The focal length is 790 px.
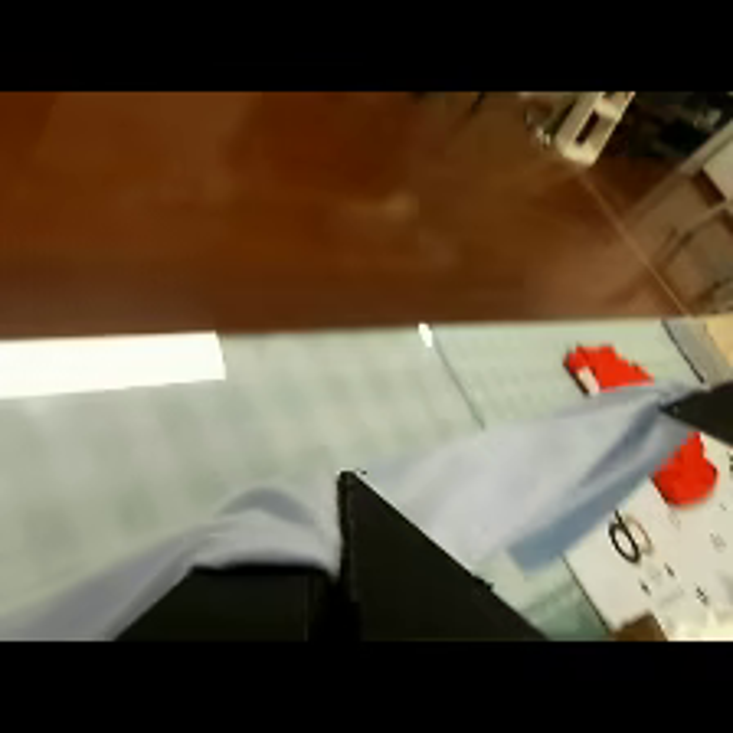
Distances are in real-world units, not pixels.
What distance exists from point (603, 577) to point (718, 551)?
0.367 metres

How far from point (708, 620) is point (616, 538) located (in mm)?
198

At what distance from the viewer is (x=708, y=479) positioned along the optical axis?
1.397 meters

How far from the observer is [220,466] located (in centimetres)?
71.9

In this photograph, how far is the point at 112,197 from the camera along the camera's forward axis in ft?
2.729

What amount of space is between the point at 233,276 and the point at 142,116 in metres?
0.239

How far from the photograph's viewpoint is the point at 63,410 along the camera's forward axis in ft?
2.108

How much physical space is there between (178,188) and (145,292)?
0.187m

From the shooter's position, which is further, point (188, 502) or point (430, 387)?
point (430, 387)

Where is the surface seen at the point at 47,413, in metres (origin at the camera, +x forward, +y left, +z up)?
(0.630, 0.236, -0.028)

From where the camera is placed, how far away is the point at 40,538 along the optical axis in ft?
1.886

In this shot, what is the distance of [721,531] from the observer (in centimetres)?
134.1

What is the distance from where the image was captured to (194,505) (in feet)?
2.216

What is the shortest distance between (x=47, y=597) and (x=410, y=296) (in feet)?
2.293

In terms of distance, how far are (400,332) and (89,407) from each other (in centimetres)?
48.7

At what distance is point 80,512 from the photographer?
607mm

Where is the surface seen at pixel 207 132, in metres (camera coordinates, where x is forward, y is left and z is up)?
(1.014, 0.172, 0.318)

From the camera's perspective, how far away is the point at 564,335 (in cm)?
138.4

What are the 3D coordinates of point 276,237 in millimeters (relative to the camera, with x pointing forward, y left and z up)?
(988, 82, 178)

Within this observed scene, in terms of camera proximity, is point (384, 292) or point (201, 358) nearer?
point (201, 358)
